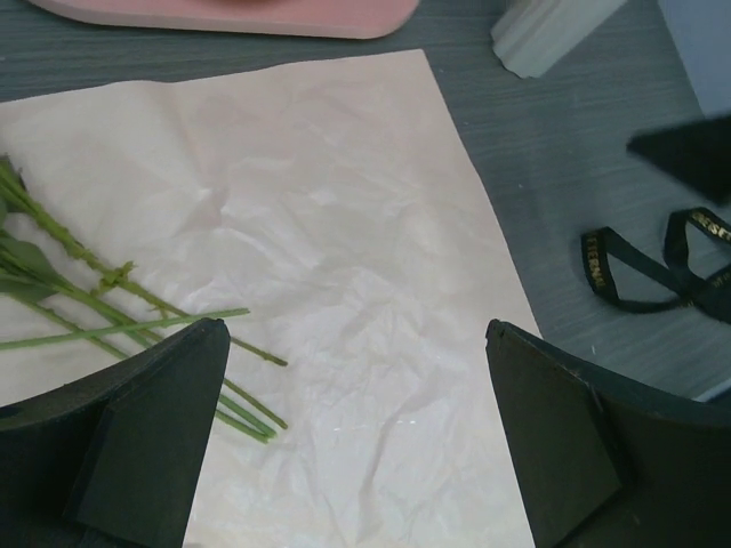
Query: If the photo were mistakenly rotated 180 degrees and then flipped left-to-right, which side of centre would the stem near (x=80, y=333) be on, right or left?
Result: Left.
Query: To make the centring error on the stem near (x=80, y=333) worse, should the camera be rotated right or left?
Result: Right.
